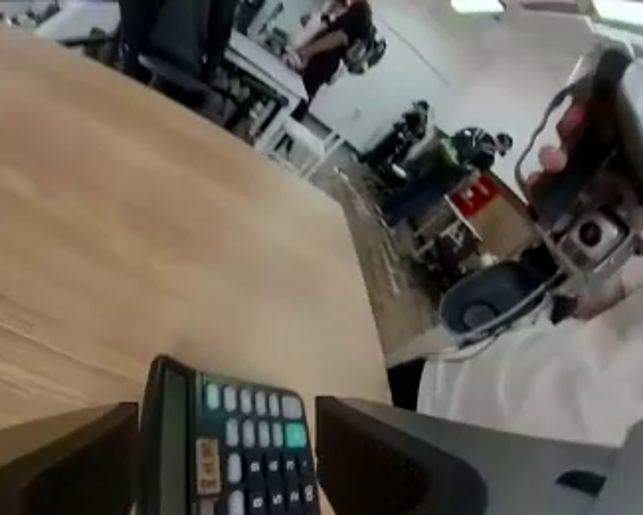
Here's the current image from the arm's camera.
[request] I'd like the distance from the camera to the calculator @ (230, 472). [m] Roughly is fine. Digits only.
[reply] 0.15
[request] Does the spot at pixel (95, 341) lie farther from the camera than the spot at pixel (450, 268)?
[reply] nope
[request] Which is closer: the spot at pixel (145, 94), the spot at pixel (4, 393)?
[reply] spot at pixel (4, 393)
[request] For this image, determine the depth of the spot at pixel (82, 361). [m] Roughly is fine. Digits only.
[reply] 0.14
